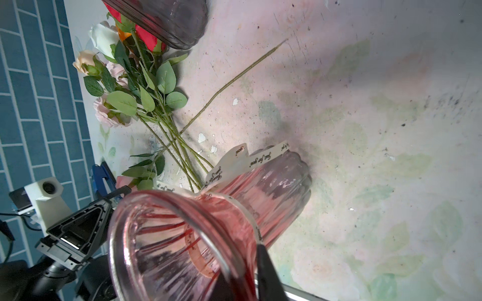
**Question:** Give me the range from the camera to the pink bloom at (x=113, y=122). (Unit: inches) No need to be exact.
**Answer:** 16 in

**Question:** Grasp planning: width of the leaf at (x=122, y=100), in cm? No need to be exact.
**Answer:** 4 cm

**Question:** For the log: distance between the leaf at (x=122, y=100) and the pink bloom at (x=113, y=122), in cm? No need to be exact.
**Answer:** 9 cm

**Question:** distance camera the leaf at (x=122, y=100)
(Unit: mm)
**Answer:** 337 mm

